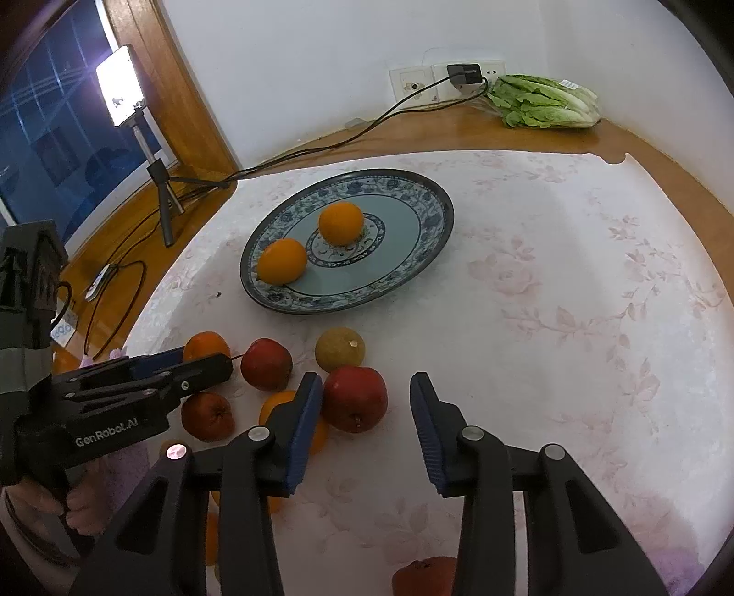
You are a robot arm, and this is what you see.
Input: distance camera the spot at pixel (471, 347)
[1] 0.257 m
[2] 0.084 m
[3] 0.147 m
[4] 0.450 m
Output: [3]
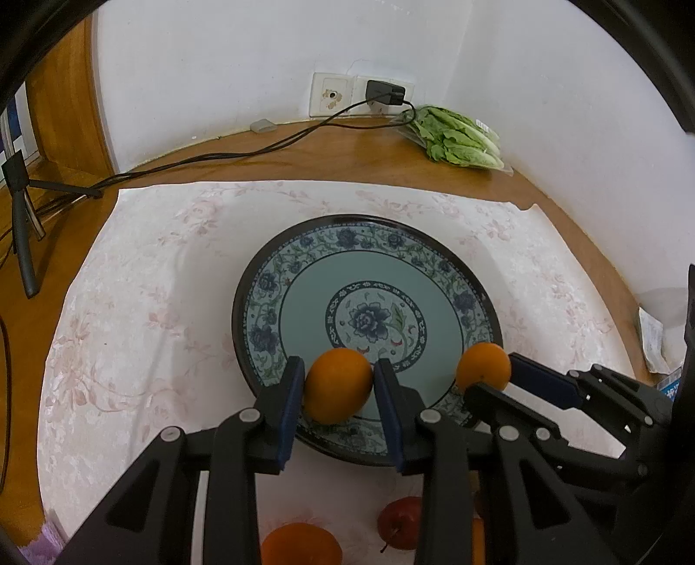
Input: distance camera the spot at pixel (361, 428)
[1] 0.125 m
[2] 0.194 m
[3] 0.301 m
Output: [1]
